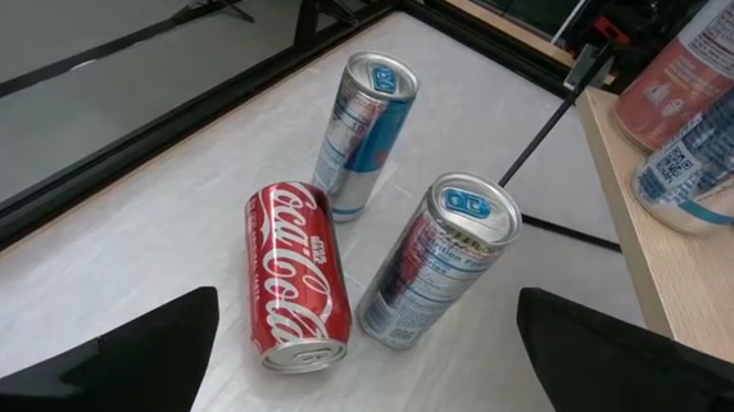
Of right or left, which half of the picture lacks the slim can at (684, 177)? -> left
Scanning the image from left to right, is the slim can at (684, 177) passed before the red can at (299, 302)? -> no
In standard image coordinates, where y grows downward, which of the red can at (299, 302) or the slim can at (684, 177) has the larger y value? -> the red can
